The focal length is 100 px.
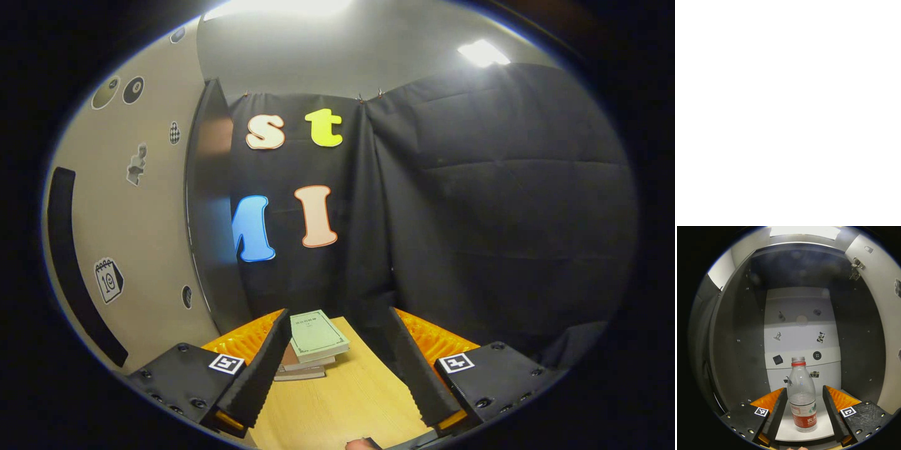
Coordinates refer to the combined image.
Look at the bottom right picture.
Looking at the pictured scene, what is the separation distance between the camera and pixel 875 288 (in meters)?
0.136

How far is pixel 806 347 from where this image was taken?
427 mm

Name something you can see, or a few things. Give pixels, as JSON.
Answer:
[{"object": "cabinet", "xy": [737, 350]}, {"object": "upright bottle", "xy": [801, 398]}]

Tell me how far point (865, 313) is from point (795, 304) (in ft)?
1.053

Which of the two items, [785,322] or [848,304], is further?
[785,322]

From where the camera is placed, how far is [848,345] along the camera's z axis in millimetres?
313

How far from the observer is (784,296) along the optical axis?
451 millimetres

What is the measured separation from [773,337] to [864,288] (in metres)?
0.399

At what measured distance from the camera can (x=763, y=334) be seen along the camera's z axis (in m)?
0.426

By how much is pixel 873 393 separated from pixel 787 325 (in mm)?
440

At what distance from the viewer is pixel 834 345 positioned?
0.416 m

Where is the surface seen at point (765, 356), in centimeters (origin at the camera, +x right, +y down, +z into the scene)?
(-10.5, 9.2, 42.1)

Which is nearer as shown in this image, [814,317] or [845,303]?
[845,303]

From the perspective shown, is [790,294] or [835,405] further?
[790,294]

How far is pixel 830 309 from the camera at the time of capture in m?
0.440

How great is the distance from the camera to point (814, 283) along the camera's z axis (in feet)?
1.383

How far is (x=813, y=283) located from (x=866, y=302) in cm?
32.5

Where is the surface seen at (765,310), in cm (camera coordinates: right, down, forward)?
(-11.3, -14.7, 44.1)
